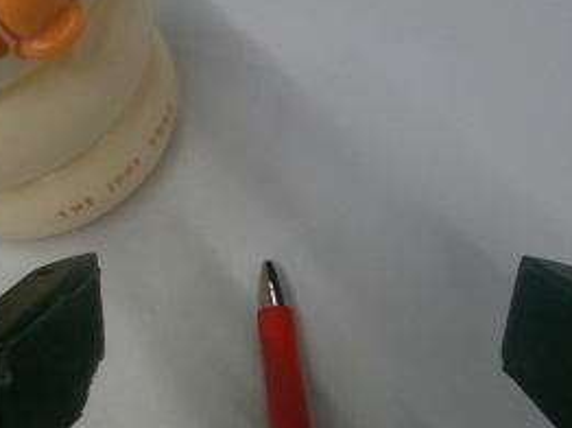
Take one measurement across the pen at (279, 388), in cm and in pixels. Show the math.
True size ≈ 1.0 cm
Opposite edges: (267, 390), (301, 386)
Size in pixels = √((301 − 267)² + (390 − 386)²) = 34 px
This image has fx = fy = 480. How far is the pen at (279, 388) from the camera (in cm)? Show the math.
Depth = focal length × true size / size in pixels = 480 × 1.0 / 34 = 14.1 cm
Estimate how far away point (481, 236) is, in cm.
15.6
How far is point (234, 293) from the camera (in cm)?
15.7
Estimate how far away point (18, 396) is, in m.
0.06
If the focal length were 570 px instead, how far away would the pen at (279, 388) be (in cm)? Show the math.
Depth = focal length × true size / size in pixels = 570 × 1.0 / 34 = 16.8 cm
